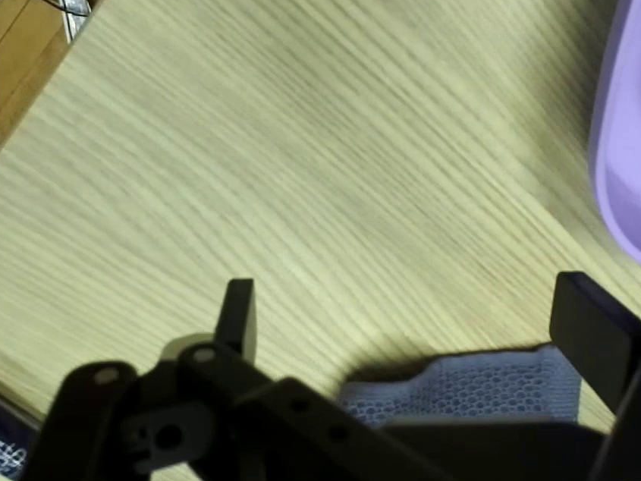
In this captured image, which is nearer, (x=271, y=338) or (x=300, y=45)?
(x=300, y=45)

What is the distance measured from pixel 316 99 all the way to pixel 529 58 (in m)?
0.08

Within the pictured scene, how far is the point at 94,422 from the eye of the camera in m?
0.09

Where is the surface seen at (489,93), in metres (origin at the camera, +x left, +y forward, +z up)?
(-0.066, 0.218, 0.057)

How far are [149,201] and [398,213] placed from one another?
0.11 m

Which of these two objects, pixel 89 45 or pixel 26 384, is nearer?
pixel 89 45

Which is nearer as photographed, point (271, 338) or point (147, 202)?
point (147, 202)

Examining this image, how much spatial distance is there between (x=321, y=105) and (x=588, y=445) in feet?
0.52

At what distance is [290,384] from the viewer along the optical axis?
96mm

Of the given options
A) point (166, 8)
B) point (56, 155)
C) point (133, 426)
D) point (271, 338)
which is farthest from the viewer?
point (271, 338)

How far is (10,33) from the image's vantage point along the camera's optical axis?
2.875 ft

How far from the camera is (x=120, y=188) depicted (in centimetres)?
23.0

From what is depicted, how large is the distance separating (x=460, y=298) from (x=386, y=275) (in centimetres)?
3.8

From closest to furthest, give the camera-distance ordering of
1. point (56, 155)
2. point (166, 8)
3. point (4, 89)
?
point (166, 8), point (56, 155), point (4, 89)

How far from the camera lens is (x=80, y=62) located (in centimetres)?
20.5

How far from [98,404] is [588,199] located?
21.6 centimetres

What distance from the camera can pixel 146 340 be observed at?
269 mm

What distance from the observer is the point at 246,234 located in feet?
0.80

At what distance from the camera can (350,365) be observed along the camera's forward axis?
0.28m

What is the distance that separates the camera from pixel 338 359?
28.0 cm

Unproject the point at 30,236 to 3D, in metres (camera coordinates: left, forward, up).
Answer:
(0.127, 0.239, 0.002)

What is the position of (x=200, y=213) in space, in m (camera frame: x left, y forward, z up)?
(0.052, 0.237, 0.012)

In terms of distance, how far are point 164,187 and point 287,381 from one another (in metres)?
0.15
